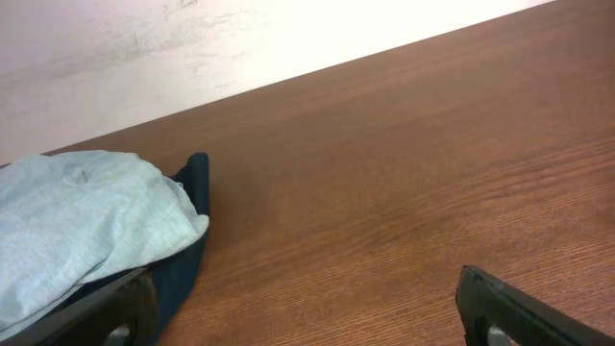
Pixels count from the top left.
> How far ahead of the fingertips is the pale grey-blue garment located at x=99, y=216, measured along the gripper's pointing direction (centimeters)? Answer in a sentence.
Along the tool axis, the pale grey-blue garment located at x=99, y=216 sits beyond the tool tip by 12.6 centimeters.
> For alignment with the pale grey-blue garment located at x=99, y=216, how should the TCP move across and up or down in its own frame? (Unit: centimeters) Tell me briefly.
Move 15.9 centimeters left and 6.1 centimeters down.
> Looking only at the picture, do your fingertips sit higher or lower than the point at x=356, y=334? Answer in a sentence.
In the picture, the fingertips appear higher than the point at x=356, y=334.
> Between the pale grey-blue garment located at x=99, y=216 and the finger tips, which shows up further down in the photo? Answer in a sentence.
The finger tips are further down in the photo.
